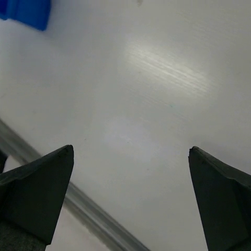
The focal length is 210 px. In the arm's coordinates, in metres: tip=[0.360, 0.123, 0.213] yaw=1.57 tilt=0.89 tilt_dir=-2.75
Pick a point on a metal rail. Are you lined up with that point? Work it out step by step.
Metal rail: pixel (87, 209)
Spot straight below the gripper: (187, 128)
Gap right in the picture ≈ -0.216 m
Gap up in the picture ≈ -0.187 m
Picture right, in the arm's axes = (cos(yaw), sin(yaw)) = (cos(1.57), sin(1.57)) = (0.001, 1.000)
Picture up, in the arm's axes = (-sin(yaw), cos(yaw)) = (-1.000, 0.001)
Move = gap right * picture right + gap up * picture up = -0.216 * (0.001, 1.000) + (-0.187) * (-1.000, 0.001) = (0.187, -0.216) m
Target = tip + move = (0.360, 0.123) + (0.187, -0.216) = (0.547, -0.093) m
Distance to move = sqrt(0.187^2 + (-0.216)^2) = 0.286 m
Lined up (within 0.02 m)? 0.286 >= 0.02, so no
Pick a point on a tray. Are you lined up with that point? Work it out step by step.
Tray: pixel (24, 10)
Spot straight below the gripper: (187, 128)
Gap right in the picture ≈ -0.296 m
Gap up in the picture ≈ 0.215 m
Picture right, in the arm's axes = (cos(yaw), sin(yaw)) = (cos(1.57), sin(1.57)) = (0.001, 1.000)
Picture up, in the arm's axes = (-sin(yaw), cos(yaw)) = (-1.000, 0.001)
Move = gap right * picture right + gap up * picture up = -0.296 * (0.001, 1.000) + 0.215 * (-1.000, 0.001) = (-0.215, -0.296) m
Target = tip + move = (0.360, 0.123) + (-0.215, -0.296) = (0.145, -0.173) m
Distance to move = sqrt((-0.215)^2 + (-0.296)^2) = 0.366 m
Lined up (within 0.02 m)? 0.366 >= 0.02, so no
